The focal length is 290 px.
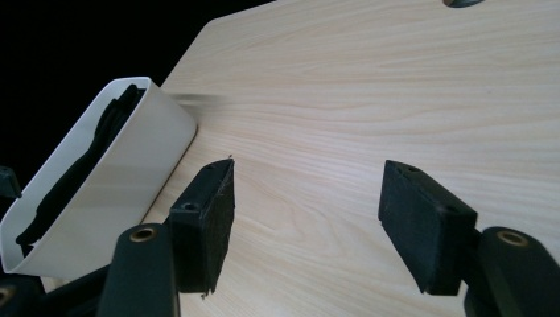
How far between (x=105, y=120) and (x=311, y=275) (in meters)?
0.301

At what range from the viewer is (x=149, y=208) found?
396 millimetres

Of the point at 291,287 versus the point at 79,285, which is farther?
the point at 291,287

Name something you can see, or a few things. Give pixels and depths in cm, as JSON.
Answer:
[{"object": "white bin", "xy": [99, 178], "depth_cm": 32.9}]

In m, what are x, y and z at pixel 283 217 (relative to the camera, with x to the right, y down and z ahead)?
(0.003, 0.054, 0.266)

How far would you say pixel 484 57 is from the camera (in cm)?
23.5

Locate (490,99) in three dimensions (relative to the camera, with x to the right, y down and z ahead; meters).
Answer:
(0.159, -0.044, 0.215)

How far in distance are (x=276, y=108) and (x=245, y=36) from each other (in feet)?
0.773

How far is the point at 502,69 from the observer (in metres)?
0.222

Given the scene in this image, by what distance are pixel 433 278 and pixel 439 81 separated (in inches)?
8.82

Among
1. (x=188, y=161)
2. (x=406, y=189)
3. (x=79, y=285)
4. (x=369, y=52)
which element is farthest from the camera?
(x=188, y=161)

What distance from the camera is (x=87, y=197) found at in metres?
0.324

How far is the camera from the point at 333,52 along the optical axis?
0.351 meters

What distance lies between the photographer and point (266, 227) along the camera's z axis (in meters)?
0.271

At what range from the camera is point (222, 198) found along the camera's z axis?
3.30 inches

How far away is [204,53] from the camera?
586 millimetres

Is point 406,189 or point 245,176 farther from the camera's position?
point 245,176

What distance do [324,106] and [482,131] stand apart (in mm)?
148
